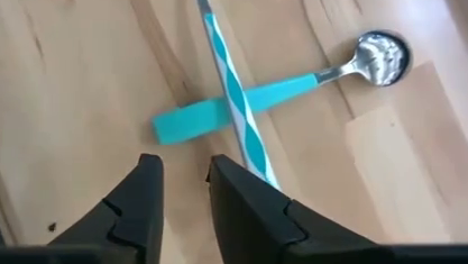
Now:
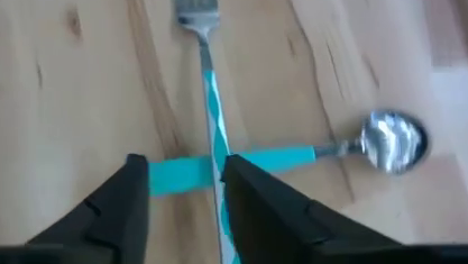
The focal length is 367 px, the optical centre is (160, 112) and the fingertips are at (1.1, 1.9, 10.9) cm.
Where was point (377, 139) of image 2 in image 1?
[367, 59]
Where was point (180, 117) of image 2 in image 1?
[185, 64]
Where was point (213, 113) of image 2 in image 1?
[220, 54]
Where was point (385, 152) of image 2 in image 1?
[375, 69]
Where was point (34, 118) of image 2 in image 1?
[40, 88]
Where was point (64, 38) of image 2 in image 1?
[55, 2]
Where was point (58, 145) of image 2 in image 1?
[69, 111]
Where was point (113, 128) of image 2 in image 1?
[122, 86]
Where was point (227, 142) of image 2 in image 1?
[239, 80]
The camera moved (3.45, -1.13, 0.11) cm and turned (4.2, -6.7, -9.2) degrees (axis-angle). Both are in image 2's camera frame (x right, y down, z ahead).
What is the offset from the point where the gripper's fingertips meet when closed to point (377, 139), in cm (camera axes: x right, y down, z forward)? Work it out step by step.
Same point in image 1: (367, 59)
Lens distortion: small
With the camera's turn undone = (367, 59) rotated by (-4.2, 6.7, 9.2) degrees = (431, 123)
Shift in x = 431 - 377 = 54 px
Pixels from centre = 431 - 160 = 271 px
Depth = (focal length · move right - pixels from centre · move ahead) / shift = (367 · 3.45 - 271 · 0.11) / 54 = (1266.15 - 29.81) / 54 = 1236.34 / 54 = 22.9 cm
Right of the camera ≈ 13.7 cm
Down from the camera ≈ 1.7 cm
From the fingertips = (right, down, depth) - fingertips = (13.7, 1.7, 22.9) - (1.1, 1.9, 10.9) = (12.6, -0.2, 12.0) cm
Would closing now pinch that exact spot? no
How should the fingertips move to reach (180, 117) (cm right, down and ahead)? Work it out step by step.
Same point in image 1: (185, 64)
Lens distortion: small
With the camera's turn undone = (185, 64) rotated by (-4.2, 6.7, 9.2) degrees = (234, 99)
Shift in x = 234 - 180 = 54 px
Pixels from centre = 234 - 160 = 74 px
Depth = (focal length · move right - pixels from centre · move ahead) / shift = (367 · 3.45 - 74 · 0.11) / 54 = (1266.15 - 8.14) / 54 = 1258.01 / 54 = 23.3 cm
Right of the camera = (x - centre x) · depth / focal length = (180 - 160) · 23.3 / 367 = 1.3 cm
Down from the camera = (y - centre y) · depth / focal length = (117 - 112) · 23.3 / 367 = 0.3 cm
From the fingertips = (right, down, depth) - fingertips = (1.3, 0.3, 23.3) - (1.1, 1.9, 10.9) = (0.2, -1.6, 12.4) cm
Would closing now pinch that exact spot? no
